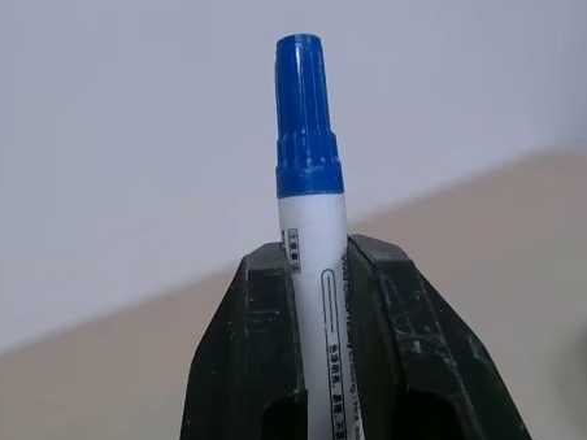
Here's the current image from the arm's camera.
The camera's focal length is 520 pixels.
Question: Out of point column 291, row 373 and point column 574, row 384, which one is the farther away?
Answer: Point column 574, row 384.

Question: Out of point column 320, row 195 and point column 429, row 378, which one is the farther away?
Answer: Point column 320, row 195.

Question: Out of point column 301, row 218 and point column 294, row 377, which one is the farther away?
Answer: Point column 301, row 218.

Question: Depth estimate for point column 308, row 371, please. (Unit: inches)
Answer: About 3.5 inches.

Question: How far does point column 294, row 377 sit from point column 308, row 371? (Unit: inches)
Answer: About 1.2 inches.

